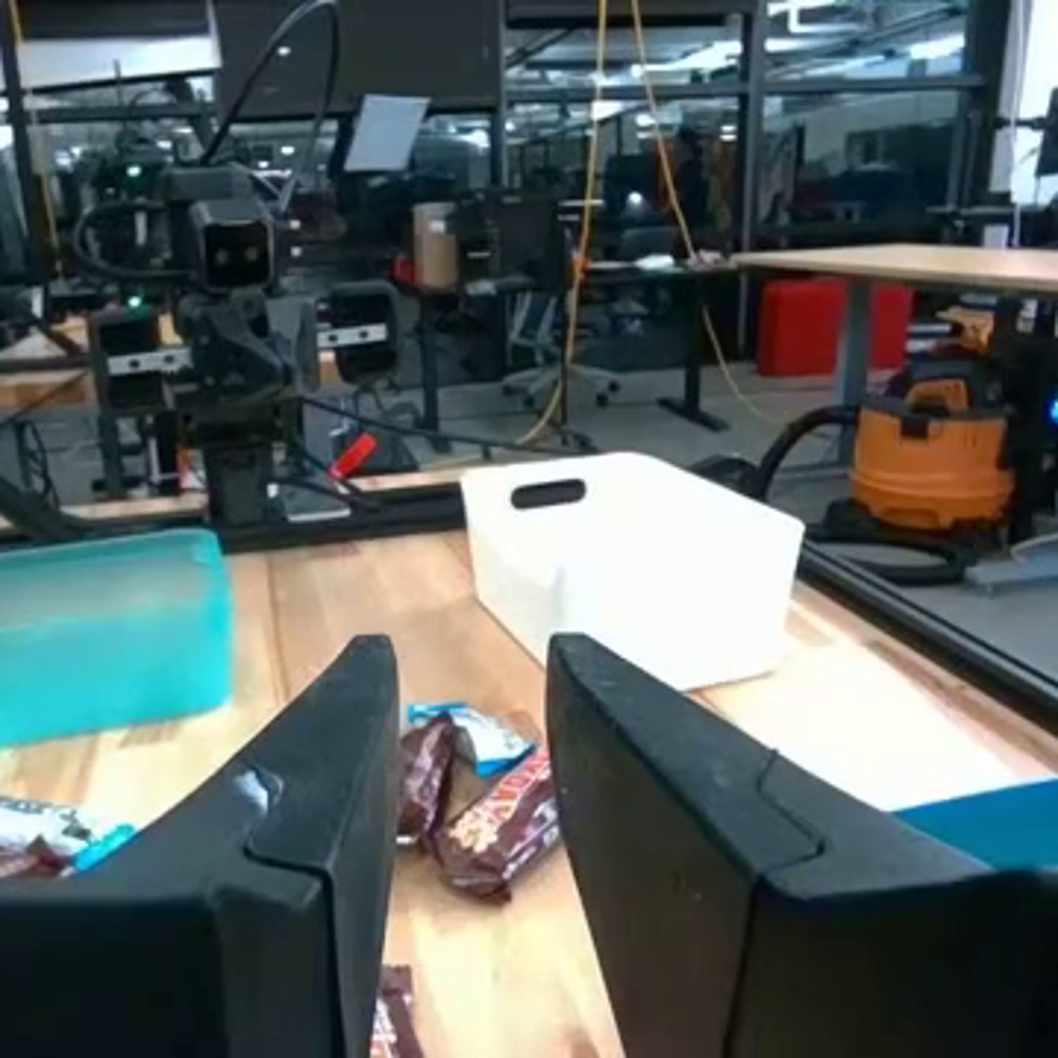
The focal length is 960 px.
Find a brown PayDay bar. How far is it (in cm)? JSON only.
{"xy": [498, 839], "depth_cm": 36.7}
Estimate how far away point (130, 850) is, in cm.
6.2
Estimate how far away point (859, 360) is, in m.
3.54
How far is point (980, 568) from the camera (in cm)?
281.5
